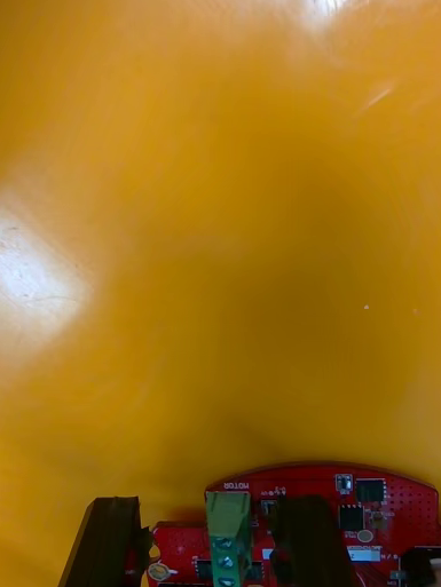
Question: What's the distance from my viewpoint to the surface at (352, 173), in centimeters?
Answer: about 7.7 centimeters

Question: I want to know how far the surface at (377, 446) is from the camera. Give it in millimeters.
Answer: about 100 millimeters

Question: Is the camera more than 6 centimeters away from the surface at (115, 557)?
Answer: yes

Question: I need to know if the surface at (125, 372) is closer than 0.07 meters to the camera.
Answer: no

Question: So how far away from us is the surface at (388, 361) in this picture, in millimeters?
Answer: about 91 millimeters

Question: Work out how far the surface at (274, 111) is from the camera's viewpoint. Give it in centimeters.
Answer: about 7.5 centimeters

